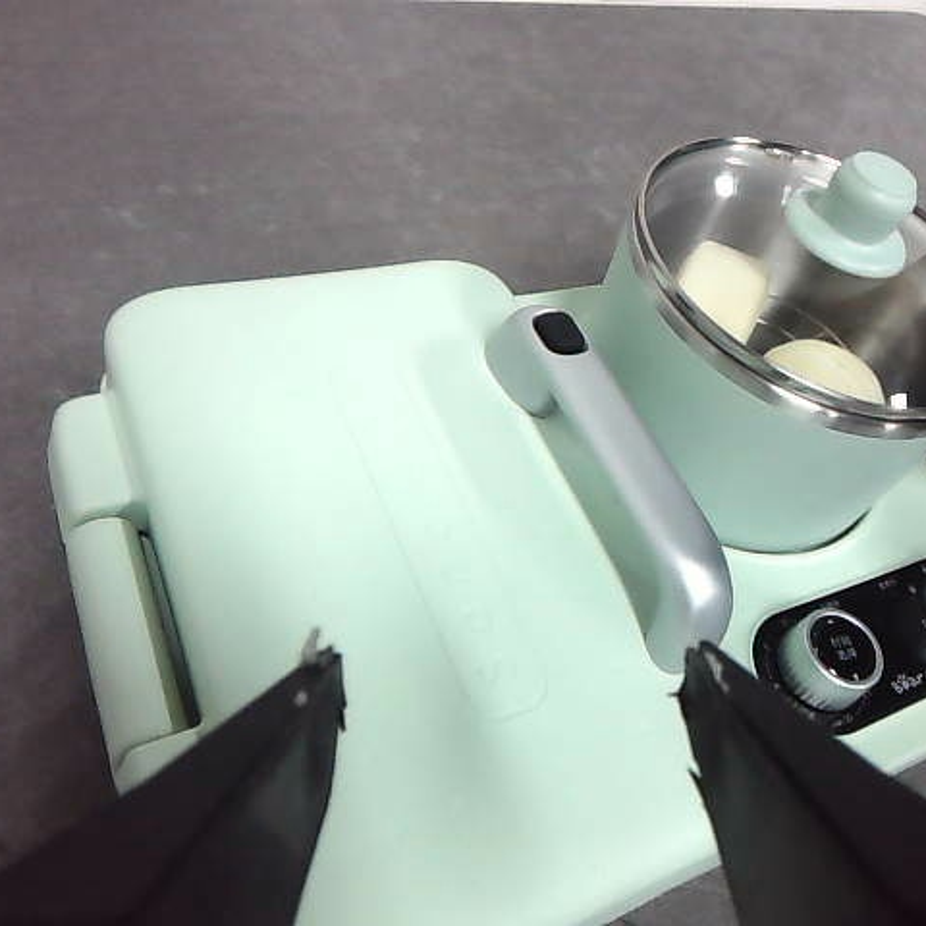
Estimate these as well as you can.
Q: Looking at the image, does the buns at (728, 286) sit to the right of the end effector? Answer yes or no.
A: yes
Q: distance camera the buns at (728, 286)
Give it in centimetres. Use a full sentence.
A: The distance between the lens and the buns at (728, 286) is 36.0 cm.
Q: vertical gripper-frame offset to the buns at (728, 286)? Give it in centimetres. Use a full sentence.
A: In the wrist camera image, the vertical offset of the buns at (728, 286) from the gripper's pointing line is 1.4 cm up.
